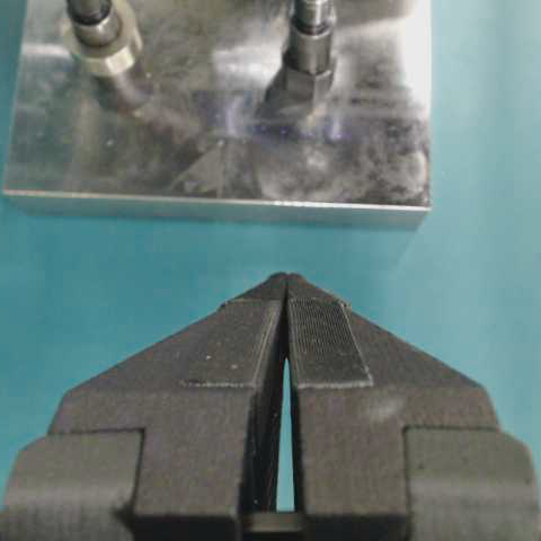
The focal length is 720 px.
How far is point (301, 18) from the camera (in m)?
0.208
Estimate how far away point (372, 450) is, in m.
0.076
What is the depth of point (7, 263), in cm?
25.6
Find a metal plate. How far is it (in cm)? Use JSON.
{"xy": [201, 152], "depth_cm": 24.4}
